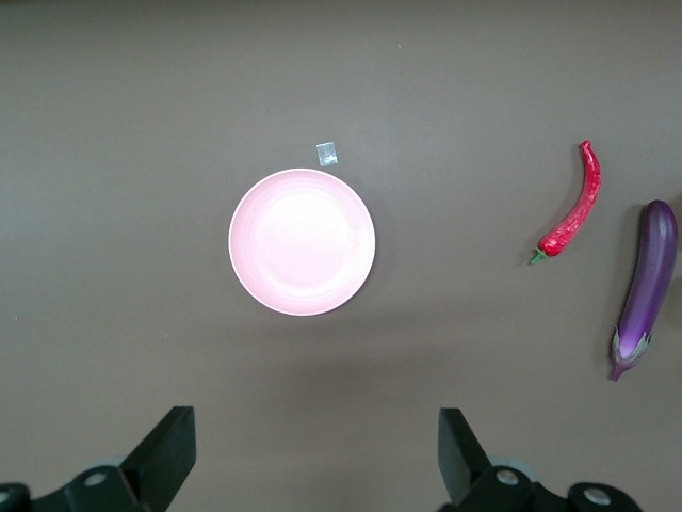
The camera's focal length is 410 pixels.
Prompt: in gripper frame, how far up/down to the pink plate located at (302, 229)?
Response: Up 6.9 cm

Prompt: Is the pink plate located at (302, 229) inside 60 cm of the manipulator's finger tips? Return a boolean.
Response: True

